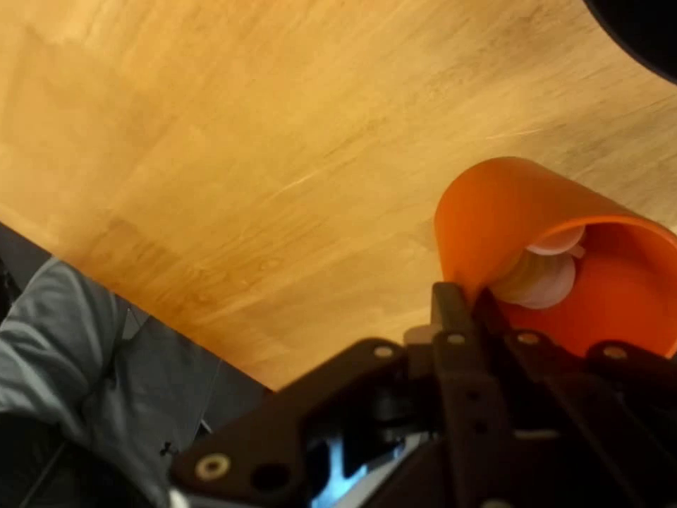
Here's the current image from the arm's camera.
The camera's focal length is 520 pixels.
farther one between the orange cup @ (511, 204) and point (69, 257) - Point (69, 257)
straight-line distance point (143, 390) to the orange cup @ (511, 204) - 90.7 centimeters
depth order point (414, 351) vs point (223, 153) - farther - Point (223, 153)
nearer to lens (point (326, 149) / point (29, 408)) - Point (326, 149)
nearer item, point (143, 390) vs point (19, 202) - Point (19, 202)
